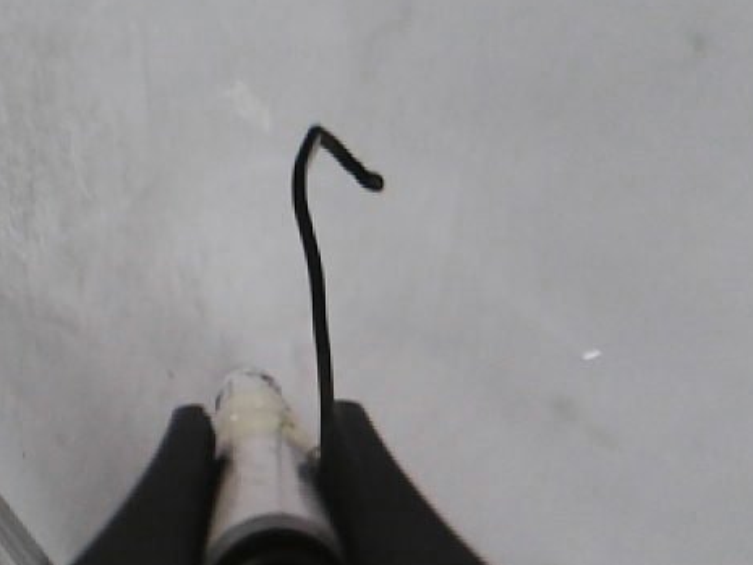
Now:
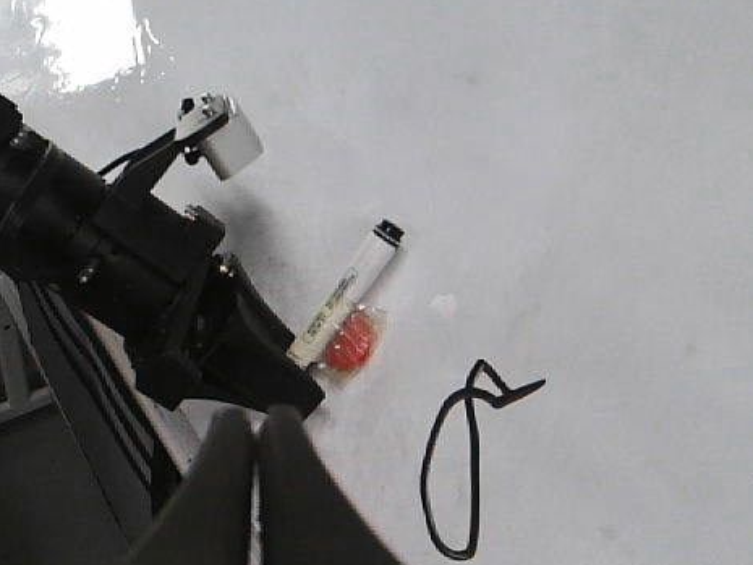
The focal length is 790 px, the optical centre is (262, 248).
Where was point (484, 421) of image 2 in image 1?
[332, 234]
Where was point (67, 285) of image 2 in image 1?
moved
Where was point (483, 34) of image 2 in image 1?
out of view
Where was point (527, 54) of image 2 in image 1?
out of view
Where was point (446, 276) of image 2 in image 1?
out of view
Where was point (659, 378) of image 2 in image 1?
[642, 112]
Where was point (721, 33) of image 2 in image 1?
out of view
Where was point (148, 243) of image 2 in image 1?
out of view
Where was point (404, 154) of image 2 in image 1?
out of view
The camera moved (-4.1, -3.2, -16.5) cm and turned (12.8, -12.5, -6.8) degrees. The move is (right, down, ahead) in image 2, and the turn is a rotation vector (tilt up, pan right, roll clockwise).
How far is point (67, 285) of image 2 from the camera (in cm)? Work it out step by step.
Same point in image 1: it moved, so can't triangulate
Depth by eye ≈ 34.1 cm
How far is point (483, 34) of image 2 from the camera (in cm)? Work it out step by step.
Same point in image 1: out of view, so can't triangulate
Depth by eye ≈ 40.2 cm
